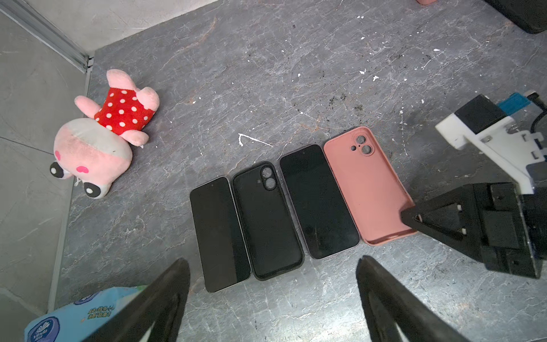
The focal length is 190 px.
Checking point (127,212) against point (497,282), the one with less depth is point (497,282).
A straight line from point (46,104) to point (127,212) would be 35 centimeters long.
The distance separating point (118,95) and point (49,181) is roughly 23 centimeters.
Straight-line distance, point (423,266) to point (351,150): 16 centimeters.
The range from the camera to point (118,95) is 35 centimeters.
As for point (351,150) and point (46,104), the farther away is point (46,104).
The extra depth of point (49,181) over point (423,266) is 15 centimeters.
